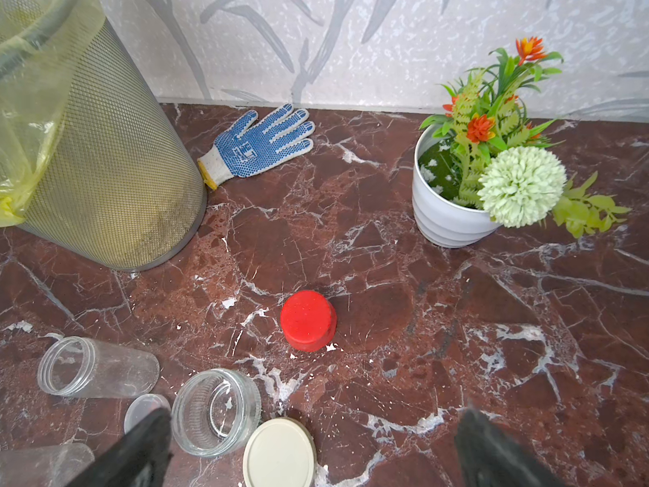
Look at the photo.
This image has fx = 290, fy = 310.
**Distance of the pot at <453, 226> from the lens? [m] Roughly is fine.**
About 0.32 metres.

**L/R offset to the pot at <453, 226> from the tips? [m] Roughly is fine.**
Right 0.16 metres.

